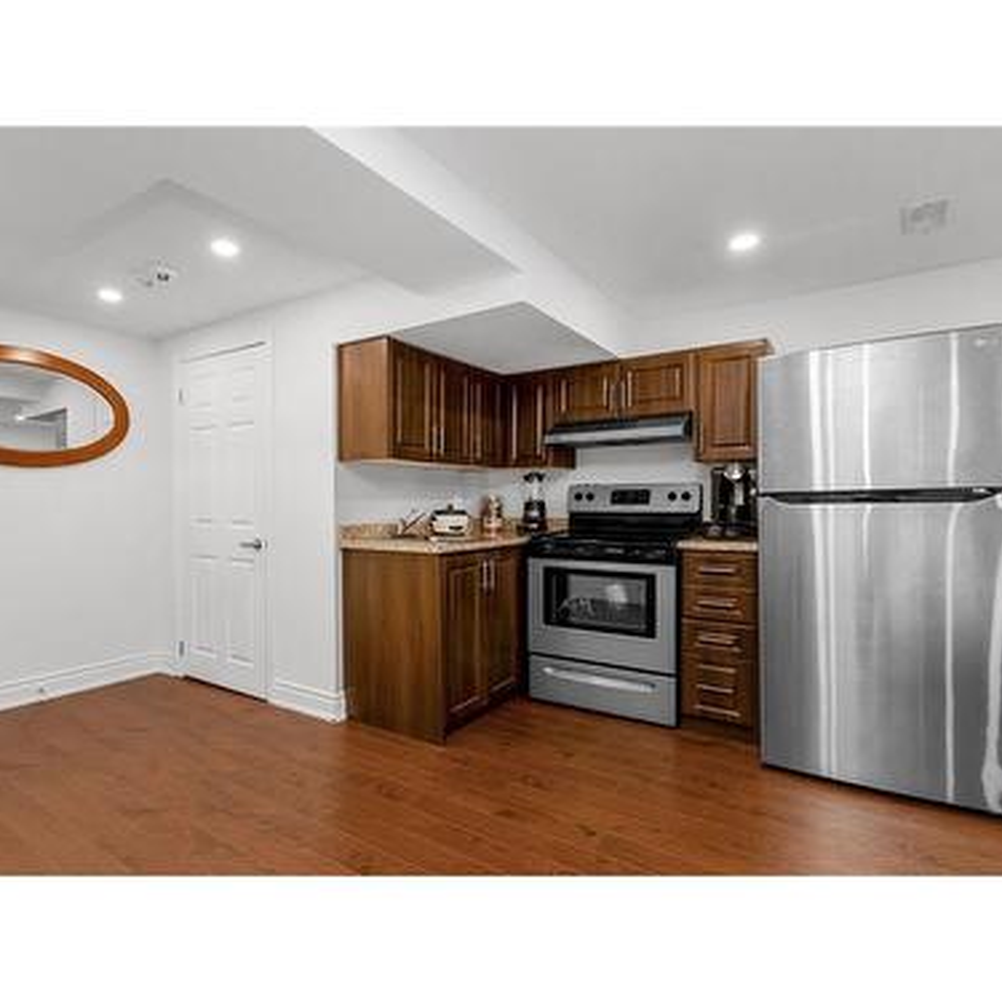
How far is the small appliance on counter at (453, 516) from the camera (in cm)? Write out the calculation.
Endpoints: (430, 519), (472, 519)
Actual size ≈ 25.1 cm
Apparent size = 472 - 430 = 42 px
Focal length ≈ 580 px
Depth = focal length · actual size / apparent size = 580 · 25.1 / 42 = 346.6 cm
